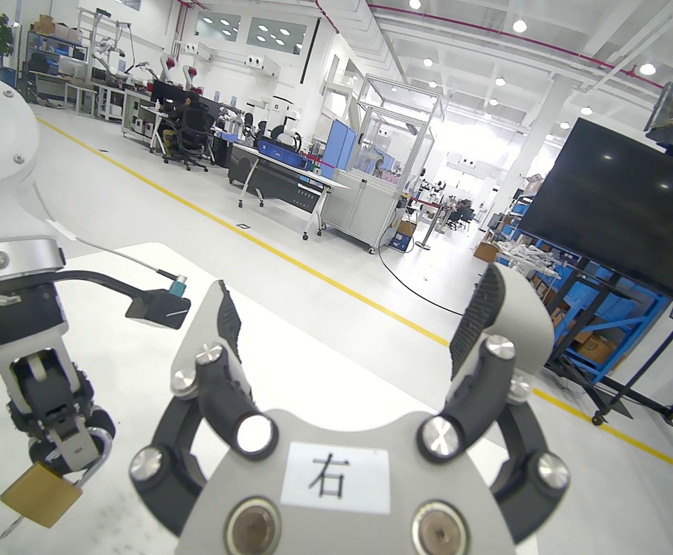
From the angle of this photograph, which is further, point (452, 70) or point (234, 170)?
point (452, 70)

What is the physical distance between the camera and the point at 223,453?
0.309m

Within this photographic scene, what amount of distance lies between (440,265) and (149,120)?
594.1cm

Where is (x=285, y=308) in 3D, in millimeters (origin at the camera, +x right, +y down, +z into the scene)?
(-431, 329, 1879)

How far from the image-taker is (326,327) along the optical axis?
1.846 metres

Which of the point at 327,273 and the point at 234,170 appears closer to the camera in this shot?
the point at 327,273

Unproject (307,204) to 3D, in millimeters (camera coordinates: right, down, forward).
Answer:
(-487, -819, 3448)

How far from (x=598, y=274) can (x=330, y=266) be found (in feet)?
7.743

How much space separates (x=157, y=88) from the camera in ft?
13.179

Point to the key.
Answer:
(10, 528)

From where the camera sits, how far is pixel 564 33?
3557 mm

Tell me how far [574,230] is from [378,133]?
2508 millimetres

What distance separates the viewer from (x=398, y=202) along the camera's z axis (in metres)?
3.679

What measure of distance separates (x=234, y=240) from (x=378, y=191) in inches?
74.24

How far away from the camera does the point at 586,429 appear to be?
1657 millimetres

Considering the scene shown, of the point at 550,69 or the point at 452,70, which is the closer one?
the point at 550,69

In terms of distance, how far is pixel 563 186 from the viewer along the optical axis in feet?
5.703

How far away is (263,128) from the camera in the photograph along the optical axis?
4239 millimetres
